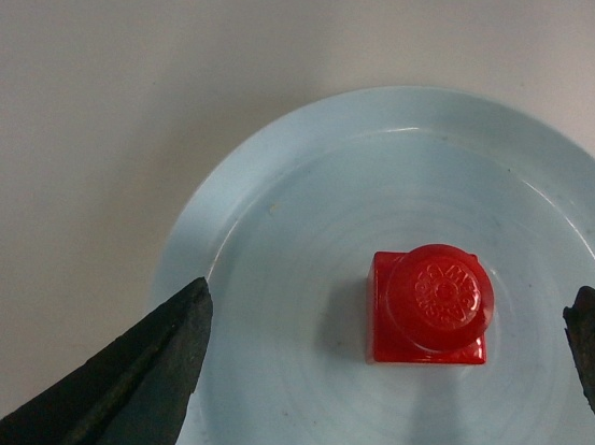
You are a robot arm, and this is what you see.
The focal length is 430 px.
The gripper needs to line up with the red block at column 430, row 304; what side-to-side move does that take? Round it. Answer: 1 cm to the right
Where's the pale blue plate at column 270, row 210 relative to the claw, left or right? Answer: left
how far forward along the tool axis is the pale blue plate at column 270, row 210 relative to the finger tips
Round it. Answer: 7 cm
